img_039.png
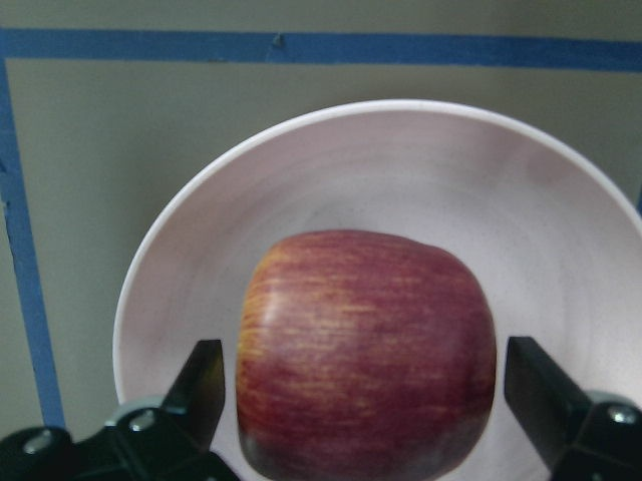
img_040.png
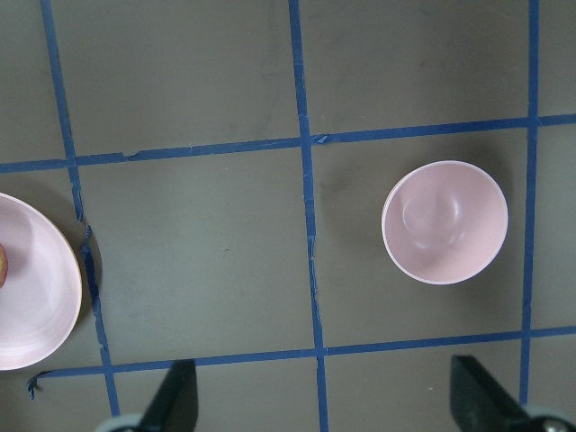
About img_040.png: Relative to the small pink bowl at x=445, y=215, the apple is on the left in the image.
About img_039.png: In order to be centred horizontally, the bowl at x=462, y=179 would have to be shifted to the left.
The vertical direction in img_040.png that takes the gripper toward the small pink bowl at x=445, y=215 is up.
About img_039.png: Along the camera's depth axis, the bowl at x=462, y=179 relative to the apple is farther.
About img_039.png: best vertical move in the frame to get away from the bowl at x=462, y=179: down
